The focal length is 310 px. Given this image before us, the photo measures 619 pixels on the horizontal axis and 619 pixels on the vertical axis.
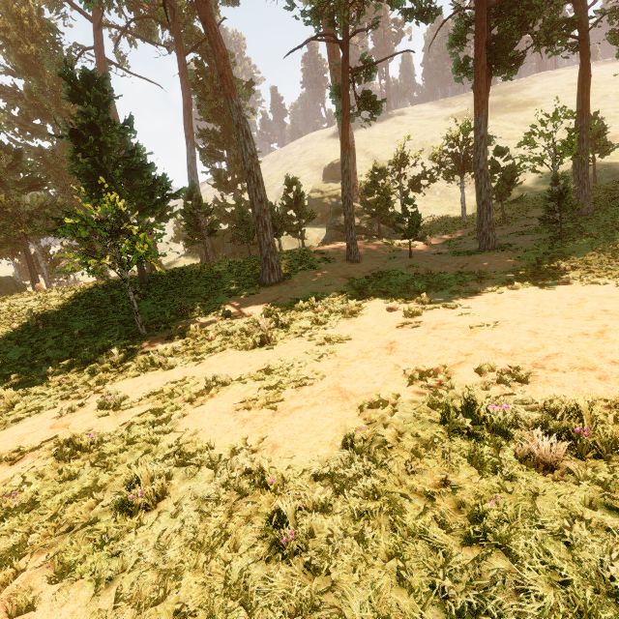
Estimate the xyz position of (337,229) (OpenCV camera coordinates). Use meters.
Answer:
(2.68, -7.76, 30.09)

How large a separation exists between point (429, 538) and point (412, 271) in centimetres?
1520

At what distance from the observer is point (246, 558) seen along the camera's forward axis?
2.71 meters

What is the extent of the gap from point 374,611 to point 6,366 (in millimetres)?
15045

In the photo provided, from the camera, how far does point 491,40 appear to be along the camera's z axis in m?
19.2

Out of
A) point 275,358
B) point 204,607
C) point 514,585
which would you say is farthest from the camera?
point 275,358

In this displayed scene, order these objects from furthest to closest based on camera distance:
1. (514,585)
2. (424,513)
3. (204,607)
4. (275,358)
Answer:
(275,358) → (424,513) → (204,607) → (514,585)

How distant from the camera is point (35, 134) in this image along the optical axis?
131 ft

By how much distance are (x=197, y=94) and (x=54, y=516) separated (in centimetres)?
4134

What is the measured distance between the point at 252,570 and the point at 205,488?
1336 millimetres

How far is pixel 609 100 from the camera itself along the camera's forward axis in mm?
48969

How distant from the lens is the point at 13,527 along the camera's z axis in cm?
364

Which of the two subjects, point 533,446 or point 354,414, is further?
point 354,414

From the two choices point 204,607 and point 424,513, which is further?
point 424,513

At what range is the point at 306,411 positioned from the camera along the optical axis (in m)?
5.02

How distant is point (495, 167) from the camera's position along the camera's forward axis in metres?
24.7

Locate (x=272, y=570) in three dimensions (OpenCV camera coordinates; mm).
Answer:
(-306, 2142, 2543)

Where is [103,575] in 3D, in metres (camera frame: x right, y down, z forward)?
(-1.83, 2.37, 2.75)

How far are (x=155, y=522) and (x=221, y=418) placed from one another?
84.3 inches

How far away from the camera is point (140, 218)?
17.5 m

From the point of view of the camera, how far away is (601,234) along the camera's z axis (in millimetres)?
16438

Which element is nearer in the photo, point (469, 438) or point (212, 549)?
point (212, 549)

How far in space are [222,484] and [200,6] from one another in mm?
18723
